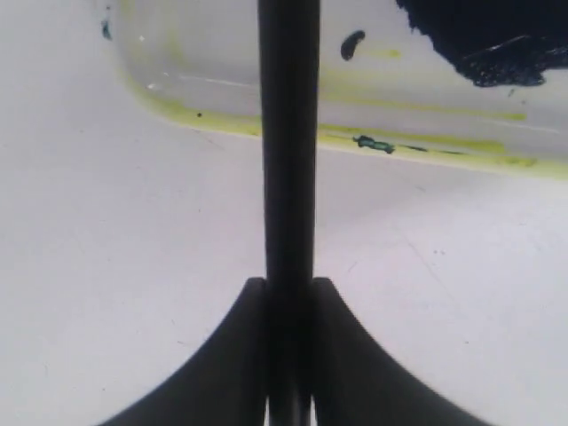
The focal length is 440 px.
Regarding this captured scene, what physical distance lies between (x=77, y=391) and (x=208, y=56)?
7.47 inches

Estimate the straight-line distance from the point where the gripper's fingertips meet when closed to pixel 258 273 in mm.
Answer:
68

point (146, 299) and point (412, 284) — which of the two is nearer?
point (412, 284)

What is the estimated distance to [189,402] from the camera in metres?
0.07

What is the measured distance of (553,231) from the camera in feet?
0.50

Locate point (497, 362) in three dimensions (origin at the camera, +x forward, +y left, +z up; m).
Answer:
(0.173, -0.084, -0.067)

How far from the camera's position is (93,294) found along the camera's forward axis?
0.21 m

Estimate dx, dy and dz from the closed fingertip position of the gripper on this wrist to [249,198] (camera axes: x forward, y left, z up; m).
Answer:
(0.057, 0.015, 0.030)

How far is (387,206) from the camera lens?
0.541ft

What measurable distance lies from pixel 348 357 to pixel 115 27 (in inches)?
5.50

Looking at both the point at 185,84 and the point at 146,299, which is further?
the point at 146,299

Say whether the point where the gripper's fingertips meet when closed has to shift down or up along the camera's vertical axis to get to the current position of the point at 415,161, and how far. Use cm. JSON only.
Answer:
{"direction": "up", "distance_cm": 4.3}

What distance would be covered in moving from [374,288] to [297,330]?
84mm

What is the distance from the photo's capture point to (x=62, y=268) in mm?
210

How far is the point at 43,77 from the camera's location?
0.18 metres

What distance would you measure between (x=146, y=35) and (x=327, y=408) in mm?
137

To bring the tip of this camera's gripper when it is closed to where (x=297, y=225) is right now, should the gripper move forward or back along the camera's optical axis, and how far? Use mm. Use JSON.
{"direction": "back", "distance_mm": 30}

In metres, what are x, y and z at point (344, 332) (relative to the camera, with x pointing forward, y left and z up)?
(0.087, -0.012, -0.028)

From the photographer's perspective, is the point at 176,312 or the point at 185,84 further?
the point at 176,312

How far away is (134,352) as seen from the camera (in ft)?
0.71

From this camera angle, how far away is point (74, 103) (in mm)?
182

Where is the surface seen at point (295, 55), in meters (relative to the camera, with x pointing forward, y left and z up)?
(0.075, -0.002, 0.024)

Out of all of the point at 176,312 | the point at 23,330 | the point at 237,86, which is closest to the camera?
the point at 237,86

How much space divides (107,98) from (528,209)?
0.16 metres

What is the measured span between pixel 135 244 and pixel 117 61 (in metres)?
0.08

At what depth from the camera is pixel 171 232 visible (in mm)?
190

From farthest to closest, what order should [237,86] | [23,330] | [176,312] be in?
[23,330] → [176,312] → [237,86]
